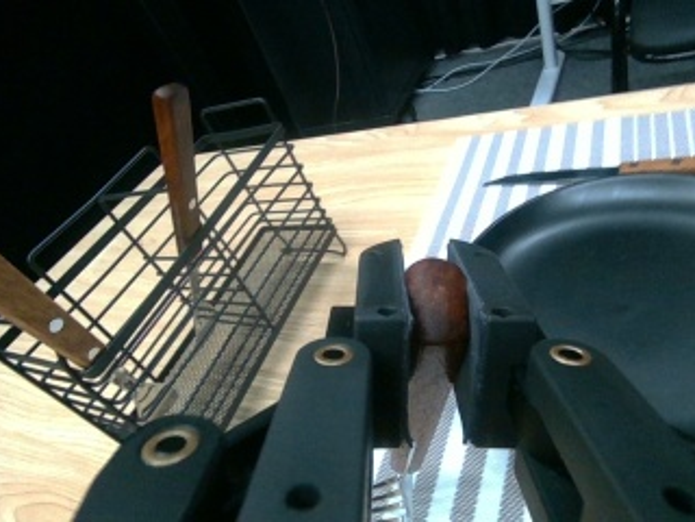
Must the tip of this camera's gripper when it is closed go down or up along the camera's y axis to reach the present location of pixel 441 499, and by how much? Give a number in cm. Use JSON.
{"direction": "down", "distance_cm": 11.4}

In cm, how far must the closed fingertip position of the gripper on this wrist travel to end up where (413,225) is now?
30.0

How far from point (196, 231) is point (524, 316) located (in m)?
0.223

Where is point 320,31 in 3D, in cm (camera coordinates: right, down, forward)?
(-8.5, -74.1, 152.9)

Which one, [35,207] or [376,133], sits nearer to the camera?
[376,133]

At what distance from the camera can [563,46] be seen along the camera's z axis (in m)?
1.763

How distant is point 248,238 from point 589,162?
326 mm

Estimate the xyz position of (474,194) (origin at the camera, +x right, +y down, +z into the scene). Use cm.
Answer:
(11.1, -5.7, 40.3)

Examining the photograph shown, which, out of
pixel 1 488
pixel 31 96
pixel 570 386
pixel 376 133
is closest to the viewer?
pixel 570 386

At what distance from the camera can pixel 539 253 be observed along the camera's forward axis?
312 millimetres

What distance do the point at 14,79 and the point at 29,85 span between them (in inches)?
1.26

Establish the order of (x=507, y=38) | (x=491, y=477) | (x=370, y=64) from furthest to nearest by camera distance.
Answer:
(x=507, y=38)
(x=370, y=64)
(x=491, y=477)

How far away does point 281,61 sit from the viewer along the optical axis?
1642 mm

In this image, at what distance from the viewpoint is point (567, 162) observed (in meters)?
0.386

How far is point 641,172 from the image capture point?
30.5 cm

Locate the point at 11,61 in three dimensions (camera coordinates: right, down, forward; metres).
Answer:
(-0.776, -0.462, 1.139)

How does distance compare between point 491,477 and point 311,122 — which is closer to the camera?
point 491,477

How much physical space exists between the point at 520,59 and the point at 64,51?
5.187ft

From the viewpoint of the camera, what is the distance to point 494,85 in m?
1.797

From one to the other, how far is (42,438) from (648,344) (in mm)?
446

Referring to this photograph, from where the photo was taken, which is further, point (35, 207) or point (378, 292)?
point (35, 207)

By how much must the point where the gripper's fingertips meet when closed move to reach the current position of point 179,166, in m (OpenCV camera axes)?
(-0.097, -0.052, 0.122)

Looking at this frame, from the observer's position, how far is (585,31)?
5.945 feet

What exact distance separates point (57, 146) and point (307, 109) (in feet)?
2.710

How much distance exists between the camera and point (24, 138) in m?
1.177

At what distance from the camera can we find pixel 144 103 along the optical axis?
4.758 feet

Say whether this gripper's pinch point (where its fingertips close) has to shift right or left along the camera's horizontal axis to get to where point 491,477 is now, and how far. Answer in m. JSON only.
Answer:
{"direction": "right", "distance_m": 0.057}
